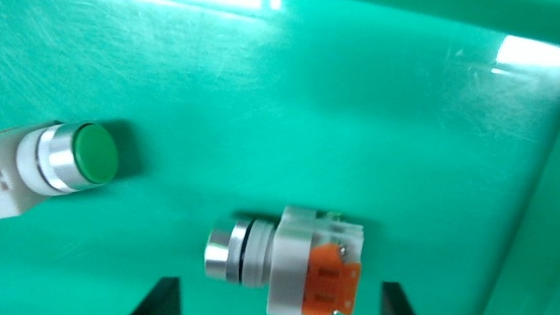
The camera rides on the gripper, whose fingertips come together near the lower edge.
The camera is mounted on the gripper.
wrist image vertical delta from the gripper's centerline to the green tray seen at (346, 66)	3.9 inches up
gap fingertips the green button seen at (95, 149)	3.9 inches
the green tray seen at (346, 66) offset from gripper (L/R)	1.0 inches right
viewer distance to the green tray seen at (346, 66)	6.0 inches
